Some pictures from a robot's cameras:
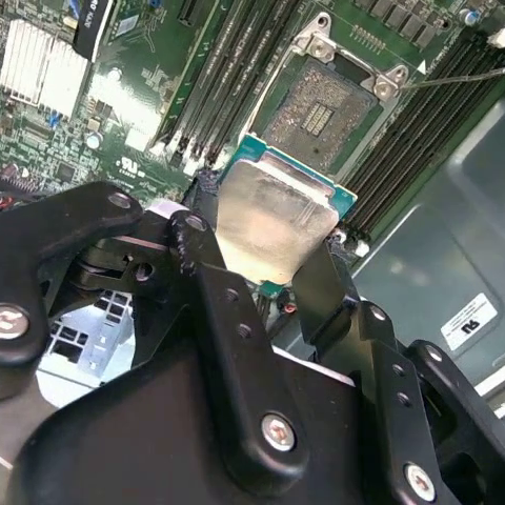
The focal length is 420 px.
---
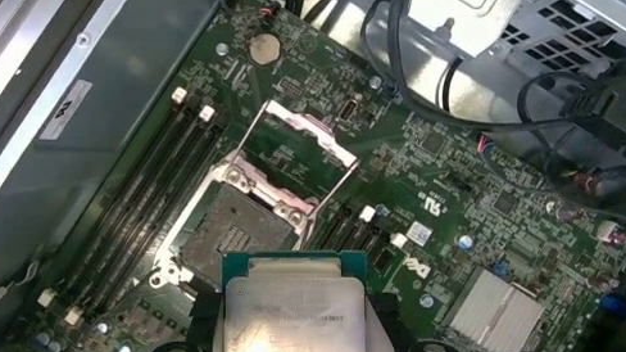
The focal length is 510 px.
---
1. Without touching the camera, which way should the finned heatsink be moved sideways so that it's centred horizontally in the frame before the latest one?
right
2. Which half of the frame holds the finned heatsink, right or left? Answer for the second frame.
right
